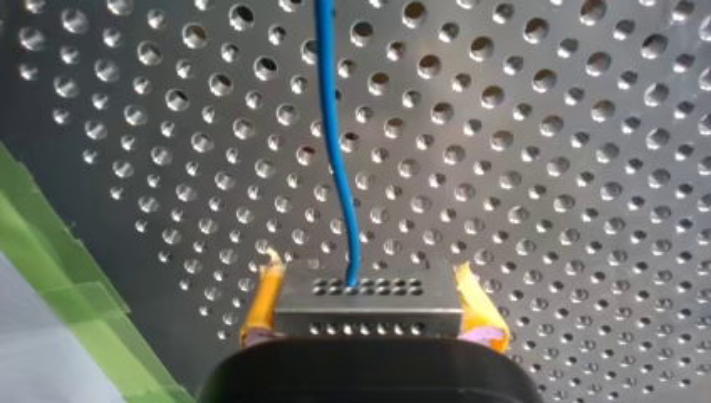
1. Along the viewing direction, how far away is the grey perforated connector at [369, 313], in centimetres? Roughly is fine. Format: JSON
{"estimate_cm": 11}
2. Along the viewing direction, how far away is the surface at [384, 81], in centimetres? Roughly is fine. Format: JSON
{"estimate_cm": 20}
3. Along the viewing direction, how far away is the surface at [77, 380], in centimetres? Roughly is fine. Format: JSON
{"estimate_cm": 32}
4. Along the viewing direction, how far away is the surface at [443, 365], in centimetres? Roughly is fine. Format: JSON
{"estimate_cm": 8}
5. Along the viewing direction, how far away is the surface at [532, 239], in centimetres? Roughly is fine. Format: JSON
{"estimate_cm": 24}
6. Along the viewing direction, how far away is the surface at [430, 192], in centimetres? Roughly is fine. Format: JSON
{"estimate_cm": 23}
